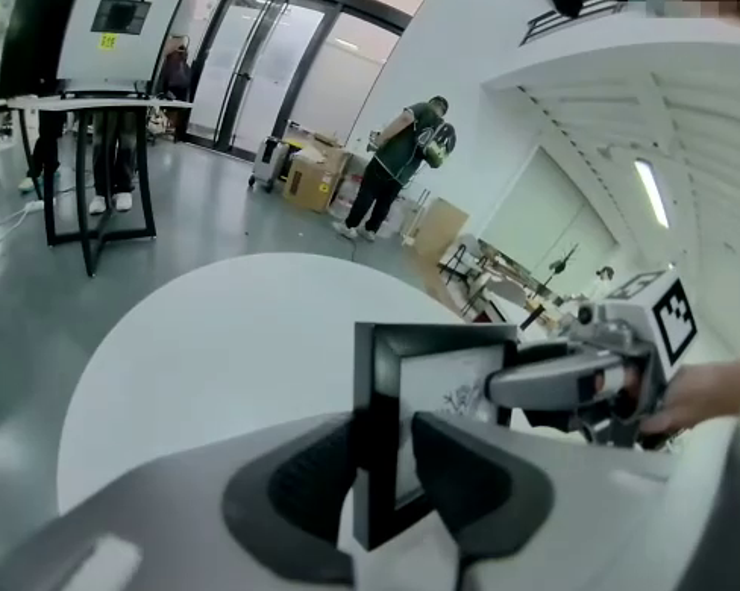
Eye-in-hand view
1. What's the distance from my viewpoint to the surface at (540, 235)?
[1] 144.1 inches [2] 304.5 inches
1
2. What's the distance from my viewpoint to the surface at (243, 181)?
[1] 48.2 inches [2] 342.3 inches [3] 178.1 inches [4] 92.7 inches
4
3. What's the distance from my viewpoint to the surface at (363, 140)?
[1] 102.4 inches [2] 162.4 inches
1
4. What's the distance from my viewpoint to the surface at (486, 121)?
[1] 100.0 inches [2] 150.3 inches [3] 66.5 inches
1
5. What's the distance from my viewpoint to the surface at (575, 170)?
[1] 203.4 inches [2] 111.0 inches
2
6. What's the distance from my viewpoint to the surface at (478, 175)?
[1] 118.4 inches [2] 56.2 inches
1
